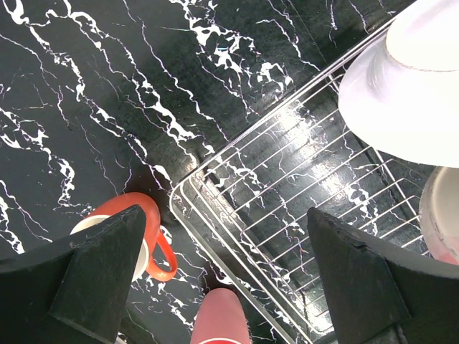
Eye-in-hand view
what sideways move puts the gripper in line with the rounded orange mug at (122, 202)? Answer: To be in line with the rounded orange mug at (122, 202), the fingertips should slide 12 cm left.
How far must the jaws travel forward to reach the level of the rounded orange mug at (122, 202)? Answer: Measured along the approach axis, the fingertips are short of the rounded orange mug at (122, 202) by 9 cm.
